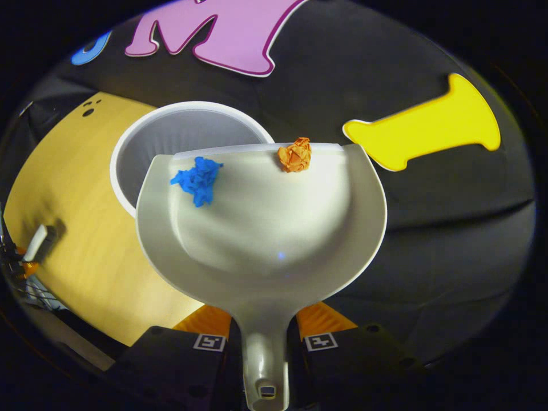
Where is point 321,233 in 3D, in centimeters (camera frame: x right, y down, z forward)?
(4.2, 2.7, 15.3)

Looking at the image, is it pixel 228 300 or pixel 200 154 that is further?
pixel 200 154

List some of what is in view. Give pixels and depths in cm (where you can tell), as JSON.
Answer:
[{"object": "garbage bin", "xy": [170, 137]}, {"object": "dustpan", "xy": [262, 228], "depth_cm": 15.4}, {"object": "blue scrap", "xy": [197, 180], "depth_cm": 15.6}, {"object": "orange scrap", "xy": [295, 154], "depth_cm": 16.3}]

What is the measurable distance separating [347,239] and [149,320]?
48.0 centimetres

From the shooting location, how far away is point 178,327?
6.9cm

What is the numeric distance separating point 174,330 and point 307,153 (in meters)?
0.182

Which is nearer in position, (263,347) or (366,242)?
(263,347)

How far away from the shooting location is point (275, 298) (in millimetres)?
108

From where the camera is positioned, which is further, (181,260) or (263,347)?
(181,260)

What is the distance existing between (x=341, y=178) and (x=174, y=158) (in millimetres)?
170

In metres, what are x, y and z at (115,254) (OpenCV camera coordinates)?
(-0.365, 0.128, 0.289)

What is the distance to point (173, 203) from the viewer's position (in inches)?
6.13

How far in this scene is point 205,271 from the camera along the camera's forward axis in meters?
0.130

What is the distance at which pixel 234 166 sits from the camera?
16.6 centimetres

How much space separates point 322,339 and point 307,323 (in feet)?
0.076

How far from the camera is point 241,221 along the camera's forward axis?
6.09 inches

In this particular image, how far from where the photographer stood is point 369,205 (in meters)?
0.140

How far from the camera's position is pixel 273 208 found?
159 millimetres
